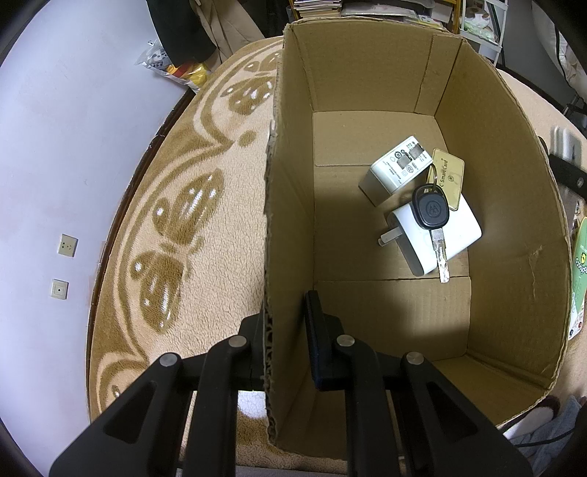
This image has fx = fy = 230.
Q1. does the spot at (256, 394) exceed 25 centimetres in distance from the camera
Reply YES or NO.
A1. NO.

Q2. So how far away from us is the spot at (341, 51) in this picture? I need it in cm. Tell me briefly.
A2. The distance between the lens and the spot at (341, 51) is 12.8 centimetres.

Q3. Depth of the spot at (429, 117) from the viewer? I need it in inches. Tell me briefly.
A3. In this image, the depth of the spot at (429, 117) is roughly 7.1 inches.

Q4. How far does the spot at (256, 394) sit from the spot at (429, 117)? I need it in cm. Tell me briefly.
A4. Straight-line distance, the spot at (429, 117) to the spot at (256, 394): 31.8 centimetres.

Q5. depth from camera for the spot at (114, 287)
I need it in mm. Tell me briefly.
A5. Measured from the camera, the spot at (114, 287) is 248 millimetres away.

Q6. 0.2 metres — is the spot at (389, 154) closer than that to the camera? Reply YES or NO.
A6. YES.

